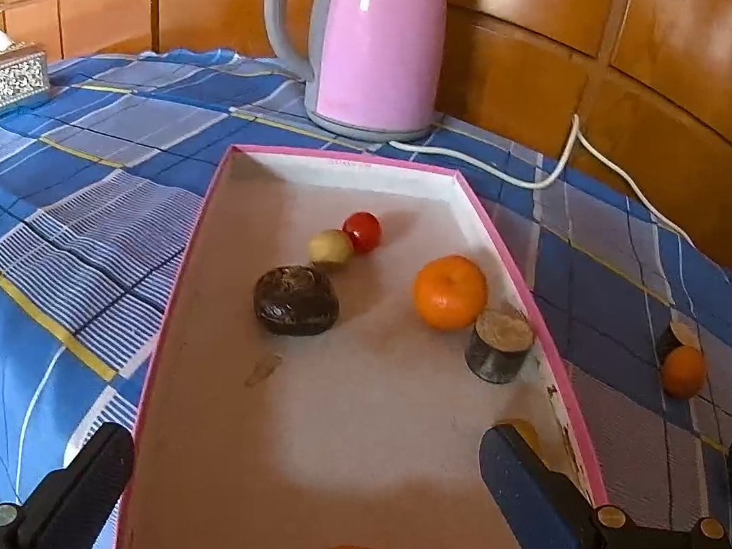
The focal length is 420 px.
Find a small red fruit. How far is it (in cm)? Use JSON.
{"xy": [362, 230], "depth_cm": 25.9}
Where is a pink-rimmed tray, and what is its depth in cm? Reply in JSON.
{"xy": [201, 236], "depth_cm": 23.6}
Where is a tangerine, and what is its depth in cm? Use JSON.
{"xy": [449, 291], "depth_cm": 20.9}
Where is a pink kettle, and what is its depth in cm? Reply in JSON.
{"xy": [374, 31], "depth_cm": 33.8}
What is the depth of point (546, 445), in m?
0.175
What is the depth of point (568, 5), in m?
0.354
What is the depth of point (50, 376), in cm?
18.8
